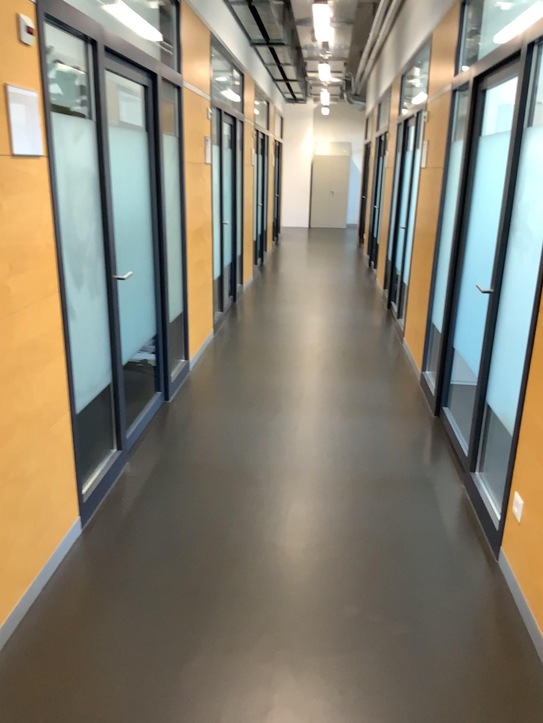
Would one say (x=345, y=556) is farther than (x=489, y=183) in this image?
No

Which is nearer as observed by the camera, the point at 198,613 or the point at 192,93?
the point at 198,613

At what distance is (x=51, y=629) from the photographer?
2078 millimetres

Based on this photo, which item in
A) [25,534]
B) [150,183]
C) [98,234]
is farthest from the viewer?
[150,183]

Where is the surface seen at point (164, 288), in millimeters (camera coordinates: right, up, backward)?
(-700, 432, -3957)

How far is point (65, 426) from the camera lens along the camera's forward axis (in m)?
2.45

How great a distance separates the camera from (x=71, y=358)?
98.5 inches

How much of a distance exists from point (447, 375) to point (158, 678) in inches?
101

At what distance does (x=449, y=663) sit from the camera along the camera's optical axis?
1.98 meters

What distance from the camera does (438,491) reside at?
120 inches

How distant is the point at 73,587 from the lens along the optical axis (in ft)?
7.52

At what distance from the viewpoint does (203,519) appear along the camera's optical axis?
9.01ft

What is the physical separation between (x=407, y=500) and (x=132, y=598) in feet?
4.59

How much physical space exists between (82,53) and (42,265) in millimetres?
1011

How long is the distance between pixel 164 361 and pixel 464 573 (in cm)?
237

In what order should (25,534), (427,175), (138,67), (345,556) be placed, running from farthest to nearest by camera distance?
(427,175), (138,67), (345,556), (25,534)

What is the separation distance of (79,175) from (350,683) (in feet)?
7.16

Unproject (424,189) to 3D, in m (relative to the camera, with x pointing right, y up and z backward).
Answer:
(1.13, 1.21, -4.41)

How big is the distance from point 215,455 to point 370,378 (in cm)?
168

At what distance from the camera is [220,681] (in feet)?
6.20

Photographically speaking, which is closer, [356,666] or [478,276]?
[356,666]

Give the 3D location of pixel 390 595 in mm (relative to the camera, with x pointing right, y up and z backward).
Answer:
(456, -924, -2287)

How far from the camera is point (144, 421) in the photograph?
147 inches
